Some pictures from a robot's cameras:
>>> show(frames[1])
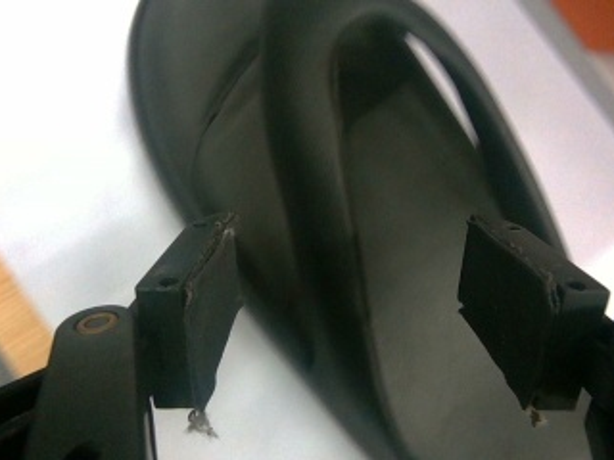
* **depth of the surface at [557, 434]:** 6.7 in
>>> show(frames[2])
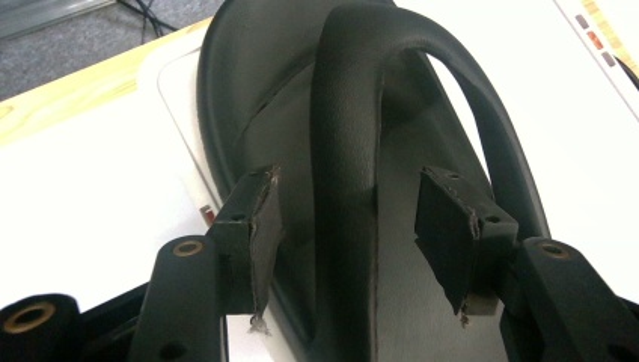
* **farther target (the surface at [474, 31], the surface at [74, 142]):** The surface at [474, 31]
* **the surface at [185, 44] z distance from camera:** 6.5 in
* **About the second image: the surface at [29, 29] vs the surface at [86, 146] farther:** The surface at [29, 29]
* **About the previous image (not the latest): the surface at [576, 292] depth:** 2.7 in
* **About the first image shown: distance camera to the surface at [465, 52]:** 7.2 in
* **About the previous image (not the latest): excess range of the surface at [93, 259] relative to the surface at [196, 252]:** 3.7 in
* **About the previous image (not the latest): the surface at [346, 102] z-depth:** 7.0 in
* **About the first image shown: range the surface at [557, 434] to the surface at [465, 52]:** 6.6 in
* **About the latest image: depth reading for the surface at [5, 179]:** 12.4 in
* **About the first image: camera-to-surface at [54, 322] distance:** 7.0 in
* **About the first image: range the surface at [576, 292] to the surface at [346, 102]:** 5.1 in
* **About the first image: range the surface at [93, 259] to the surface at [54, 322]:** 1.2 in
